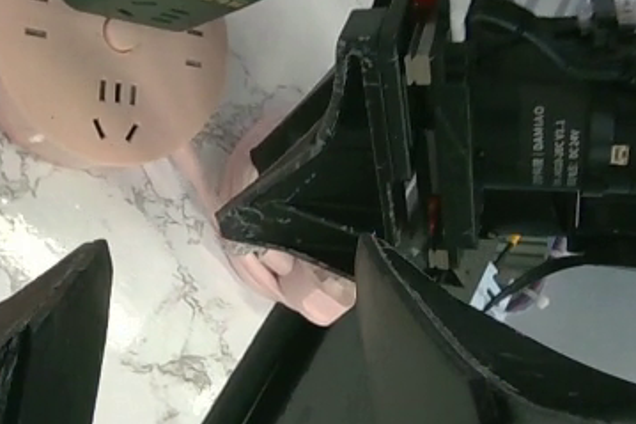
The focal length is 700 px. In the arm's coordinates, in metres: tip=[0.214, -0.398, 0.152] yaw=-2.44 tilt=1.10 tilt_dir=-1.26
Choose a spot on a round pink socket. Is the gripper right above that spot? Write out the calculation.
Round pink socket: pixel (89, 89)
Spot straight below the gripper: (12, 247)
Gap right in the image ≈ 0.016 m
Gap up in the image ≈ 0.057 m
Image right, in the arm's axes = (cos(yaw), sin(yaw)) = (cos(-2.44), sin(-2.44)) = (-0.764, -0.645)
Image up, in the arm's axes = (-sin(yaw), cos(yaw)) = (0.645, -0.764)
Move = gap right × image right + gap up × image up = 0.016 × (-0.764, -0.645) + 0.057 × (0.645, -0.764) = (0.025, -0.054) m
New position = tip + move = (0.214, -0.398) + (0.025, -0.054) = (0.239, -0.452) m
Distance to move = √(0.025² + (-0.054)²) = 0.060 m
Lined up (within 0.02 m)? 0.060 ≥ 0.02, so no
